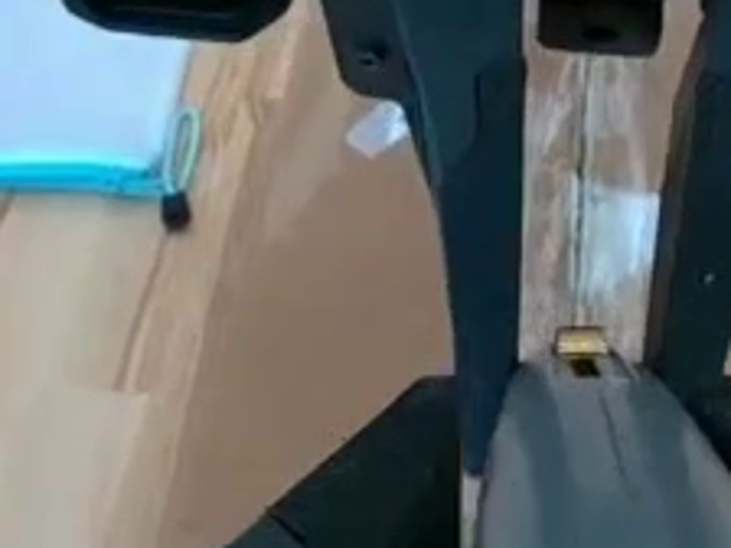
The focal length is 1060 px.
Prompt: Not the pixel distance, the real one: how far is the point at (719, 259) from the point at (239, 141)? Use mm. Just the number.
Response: 387

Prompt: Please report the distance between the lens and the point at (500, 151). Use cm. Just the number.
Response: 13.8

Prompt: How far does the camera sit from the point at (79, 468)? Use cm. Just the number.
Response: 41.6

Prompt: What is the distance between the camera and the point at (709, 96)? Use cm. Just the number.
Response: 13.6

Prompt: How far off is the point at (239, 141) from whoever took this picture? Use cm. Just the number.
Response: 50.1

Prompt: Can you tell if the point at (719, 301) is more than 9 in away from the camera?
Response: no

